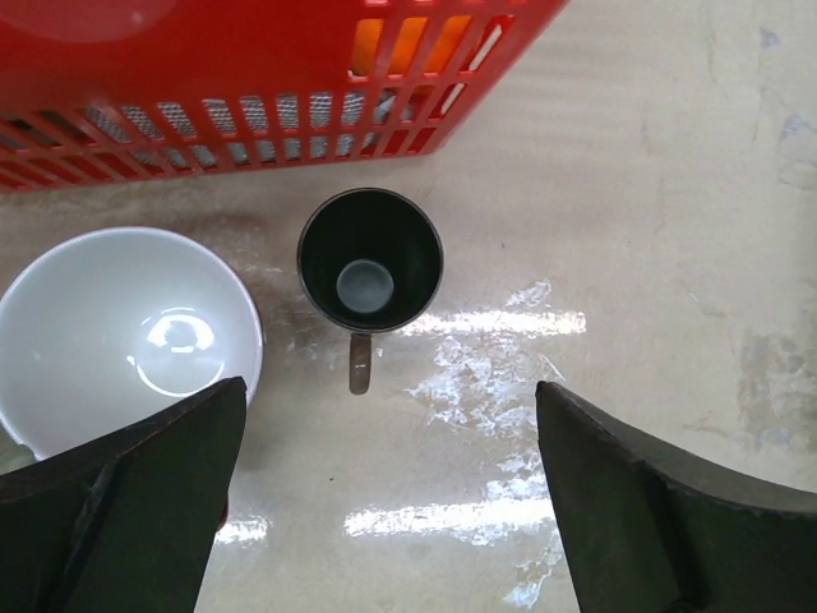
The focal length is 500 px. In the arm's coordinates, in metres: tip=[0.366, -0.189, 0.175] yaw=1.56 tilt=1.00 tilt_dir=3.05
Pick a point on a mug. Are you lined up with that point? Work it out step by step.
Mug: pixel (370, 249)
Going straight down, the gripper lands at: (368, 390)
Error right in the picture ≈ -0.001 m
Error up in the picture ≈ 0.082 m
Picture right, in the arm's axes = (cos(yaw), sin(yaw)) = (cos(1.56), sin(1.56)) = (0.011, 1.000)
Picture up, in the arm's axes = (-sin(yaw), cos(yaw)) = (-1.000, 0.011)
Move = error right × picture right + error up × picture up = -0.001 × (0.011, 1.000) + 0.082 × (-1.000, 0.011) = (-0.082, 0.000) m
New position = tip + move = (0.366, -0.189) + (-0.082, 0.000) = (0.284, -0.189) m
Distance to move = √((-0.082)² + 0.000²) = 0.082 m
Lined up (within 0.02 m)? 0.082 ≥ 0.02, so no
